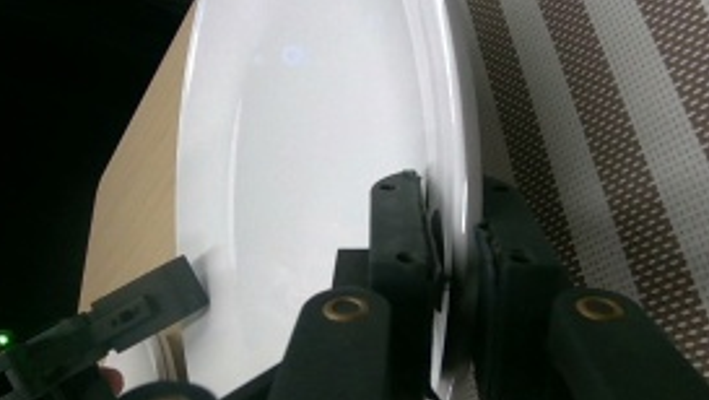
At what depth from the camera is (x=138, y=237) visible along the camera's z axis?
20.01 inches

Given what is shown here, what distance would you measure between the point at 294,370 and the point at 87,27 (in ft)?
6.156

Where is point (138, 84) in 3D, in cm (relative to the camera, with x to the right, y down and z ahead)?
(-65.9, -35.6, 176.2)

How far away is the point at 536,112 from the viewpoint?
0.145 meters

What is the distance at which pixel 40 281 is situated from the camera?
149.6 centimetres

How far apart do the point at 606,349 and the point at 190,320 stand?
223 millimetres

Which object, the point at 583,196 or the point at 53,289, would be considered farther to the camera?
the point at 53,289

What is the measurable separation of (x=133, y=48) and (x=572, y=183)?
1843 millimetres

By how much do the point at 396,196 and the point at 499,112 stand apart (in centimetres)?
7.5

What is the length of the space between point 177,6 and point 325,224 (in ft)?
6.135

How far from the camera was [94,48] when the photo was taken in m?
1.692

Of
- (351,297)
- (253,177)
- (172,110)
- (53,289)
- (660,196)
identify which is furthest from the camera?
(53,289)

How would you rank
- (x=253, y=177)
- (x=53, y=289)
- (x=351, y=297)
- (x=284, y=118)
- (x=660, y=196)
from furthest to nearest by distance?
(x=53, y=289), (x=253, y=177), (x=284, y=118), (x=660, y=196), (x=351, y=297)

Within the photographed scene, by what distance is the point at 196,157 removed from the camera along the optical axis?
262 mm

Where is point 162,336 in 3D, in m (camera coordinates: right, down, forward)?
(-0.114, 0.081, 0.345)

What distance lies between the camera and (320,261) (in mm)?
189

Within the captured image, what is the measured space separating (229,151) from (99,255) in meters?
0.476

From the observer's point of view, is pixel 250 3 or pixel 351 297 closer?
pixel 351 297

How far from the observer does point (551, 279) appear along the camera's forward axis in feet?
0.229

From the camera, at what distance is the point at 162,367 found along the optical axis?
0.320 m

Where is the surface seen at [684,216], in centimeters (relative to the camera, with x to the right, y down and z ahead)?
(6.5, 0.3, 10.7)

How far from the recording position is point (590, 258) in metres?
0.124

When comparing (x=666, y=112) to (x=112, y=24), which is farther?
(x=112, y=24)
